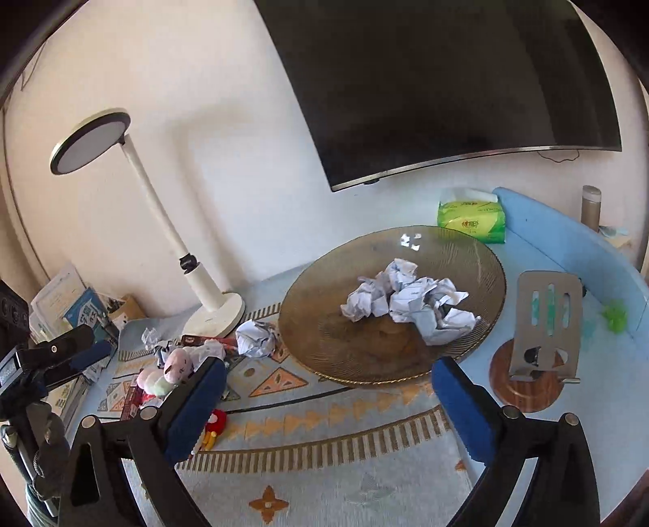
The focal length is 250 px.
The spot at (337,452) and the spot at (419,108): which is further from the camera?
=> the spot at (419,108)
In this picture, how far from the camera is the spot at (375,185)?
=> about 45.7 cm
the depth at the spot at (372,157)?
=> about 33.3 cm
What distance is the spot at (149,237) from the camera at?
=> about 47.3 cm
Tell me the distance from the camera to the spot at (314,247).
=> about 52.2 cm
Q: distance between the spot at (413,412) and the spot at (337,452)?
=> about 8.5 cm
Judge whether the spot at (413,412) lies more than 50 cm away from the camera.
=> no
